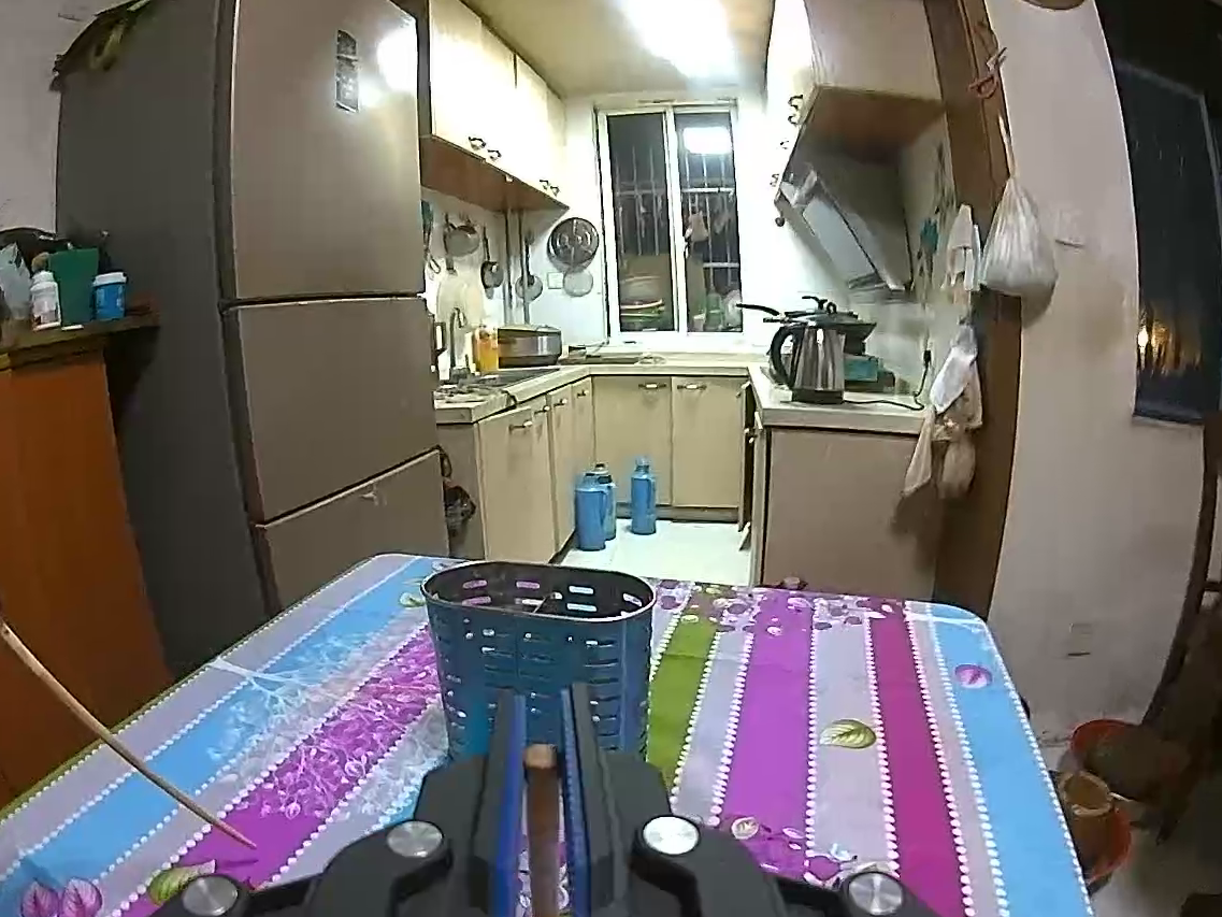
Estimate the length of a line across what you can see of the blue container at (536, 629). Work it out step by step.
Real span ≈ 14.0 cm
Edges: (438, 660), (649, 657)
Apparent span = √((649 - 438)² + (660 - 657)²) = 211 px
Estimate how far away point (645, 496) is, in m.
3.198
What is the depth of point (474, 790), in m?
0.094
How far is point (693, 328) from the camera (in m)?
3.497
